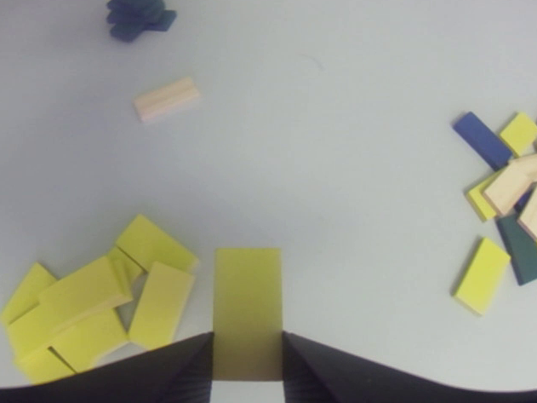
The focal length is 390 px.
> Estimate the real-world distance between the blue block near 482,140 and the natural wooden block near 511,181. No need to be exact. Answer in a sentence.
The Euclidean distance from the blue block near 482,140 to the natural wooden block near 511,181 measures 35 mm.
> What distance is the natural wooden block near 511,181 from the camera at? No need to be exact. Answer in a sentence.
In camera coordinates, the natural wooden block near 511,181 has a depth of 200 mm.
